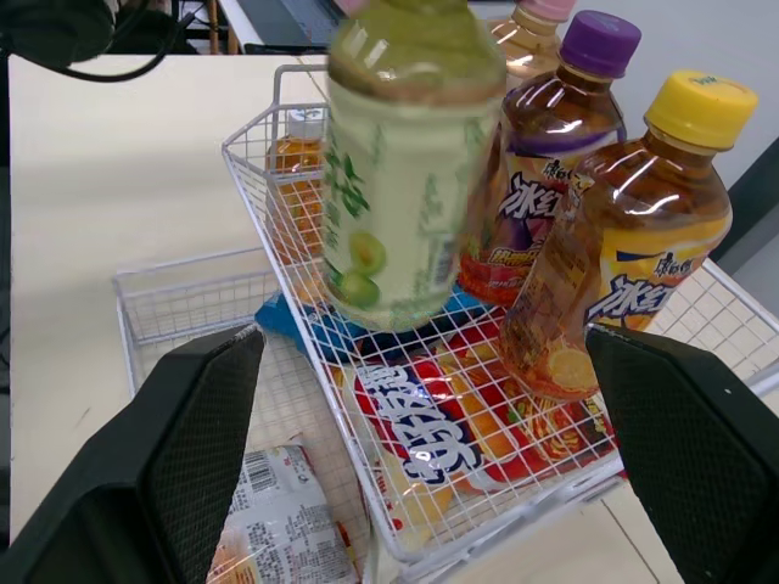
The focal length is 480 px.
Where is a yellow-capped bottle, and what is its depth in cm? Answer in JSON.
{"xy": [633, 242], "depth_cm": 19.3}
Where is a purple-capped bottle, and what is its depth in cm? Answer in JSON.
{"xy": [555, 181], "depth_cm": 23.9}
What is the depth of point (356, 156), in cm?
17.2
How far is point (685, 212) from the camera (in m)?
0.186
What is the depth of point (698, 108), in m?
0.170
